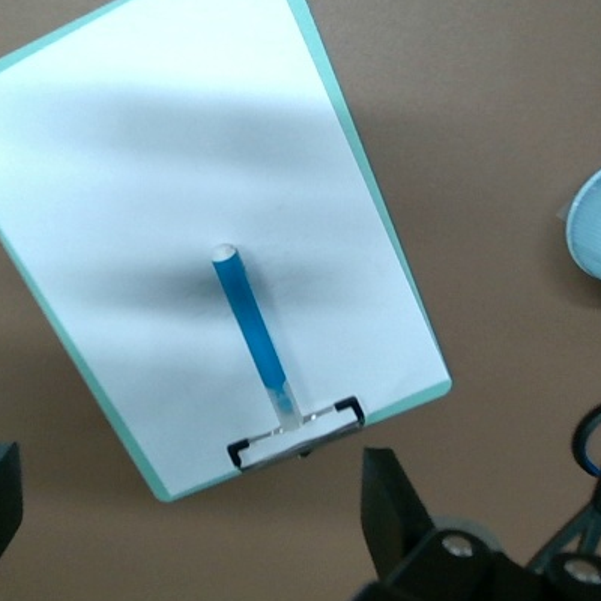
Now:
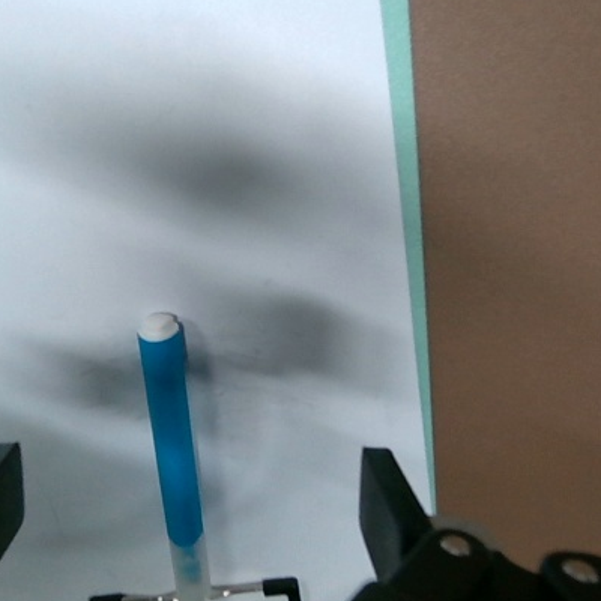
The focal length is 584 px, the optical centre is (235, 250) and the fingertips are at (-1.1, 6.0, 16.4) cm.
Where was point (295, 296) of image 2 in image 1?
[299, 212]
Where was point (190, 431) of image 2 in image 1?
[260, 316]
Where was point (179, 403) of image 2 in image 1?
[249, 298]
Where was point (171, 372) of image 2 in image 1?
[238, 279]
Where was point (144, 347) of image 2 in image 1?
[217, 267]
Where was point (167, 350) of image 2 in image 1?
[231, 266]
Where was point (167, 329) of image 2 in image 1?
[228, 253]
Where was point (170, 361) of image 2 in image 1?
[235, 272]
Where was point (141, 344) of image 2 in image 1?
[215, 265]
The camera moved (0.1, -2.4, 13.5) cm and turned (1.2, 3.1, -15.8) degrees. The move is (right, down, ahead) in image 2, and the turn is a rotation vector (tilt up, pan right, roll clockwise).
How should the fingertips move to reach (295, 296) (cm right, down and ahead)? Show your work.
In image 1: (299, 212)
Lens distortion: small
Corrected for the turn = (299, 212) rotated by (-1.2, -3.1, 15.8) degrees = (274, 239)
Disparity in y = 239 - 296 = -57 px
Pixels from centre = 239 - 250 = -11 px
Depth = (focal length * move down - pixels from centre * move ahead) / disparity = (584 * (-2.4) - (-11) * 13.5) / (-57) = (-1401.6 - (-148.5)) / (-57) = -1253.1 / (-57) = 22.0 cm
Right of the camera = (x - centre x) * depth / focal length = (295 - 235) * 22.0 / 584 = 2.3 cm
Down from the camera = (y - centre y) * depth / focal length = (296 - 250) * 22.0 / 584 = 1.7 cm
Offset = (right, down, depth) - fingertips = (2.3, 1.7, 22.0) - (-1.1, 6.0, 16.4) = (3.4, -4.3, 5.6) cm
Between the fingers? no
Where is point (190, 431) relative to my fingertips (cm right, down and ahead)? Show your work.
In image 1: (260, 316)
Lens distortion: small
Corrected for the turn = (260, 316) rotated by (-1.2, -3.1, 15.8) degrees = (208, 328)
Disparity in y = 328 - 431 = -103 px
Pixels from centre = 328 - 250 = 78 px
Depth = (focal length * move down - pixels from centre * move ahead) / disparity = (584 * (-2.4) - 78 * 13.5) / (-103) = (-1401.6 - 1053) / (-103) = -2454.6 / (-103) = 23.8 cm
Right of the camera = (x - centre x) * depth / focal length = (190 - 235) * 23.8 / 584 = -1.8 cm
Down from the camera = (y - centre y) * depth / focal length = (431 - 250) * 23.8 / 584 = 7.4 cm
Offset = (right, down, depth) - fingertips = (-1.8, 7.4, 23.8) - (-1.1, 6.0, 16.4) = (-0.7, 1.4, 7.4) cm
Between the fingers? no
